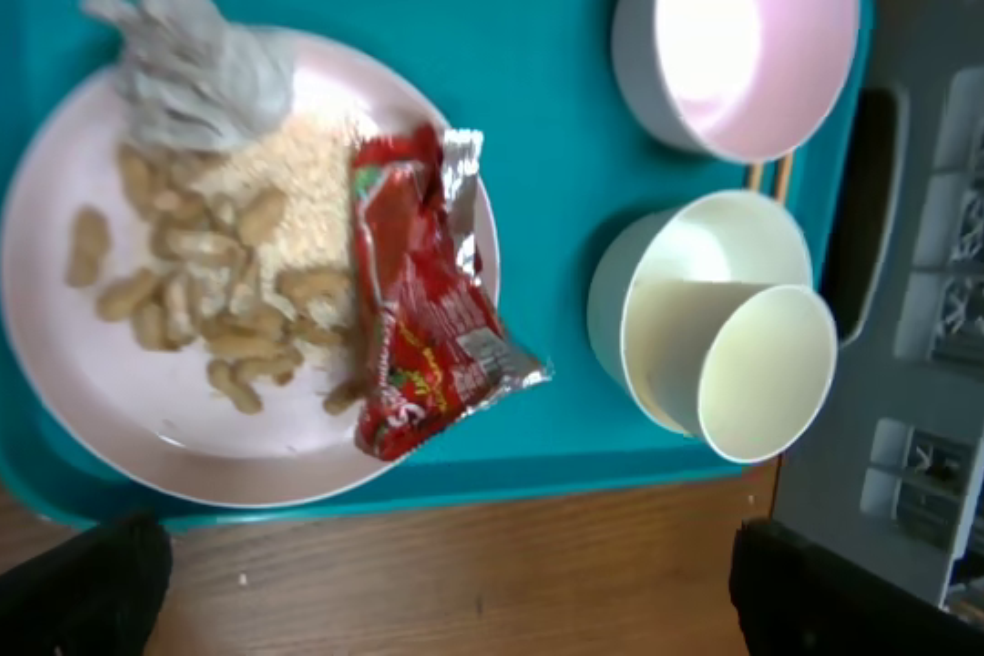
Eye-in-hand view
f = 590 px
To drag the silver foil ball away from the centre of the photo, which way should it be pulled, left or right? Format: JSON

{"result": "left"}

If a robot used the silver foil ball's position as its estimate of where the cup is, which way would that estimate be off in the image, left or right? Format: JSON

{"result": "left"}

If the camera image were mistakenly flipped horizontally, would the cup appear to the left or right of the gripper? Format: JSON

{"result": "left"}

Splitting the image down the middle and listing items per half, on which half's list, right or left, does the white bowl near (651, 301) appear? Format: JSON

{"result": "right"}

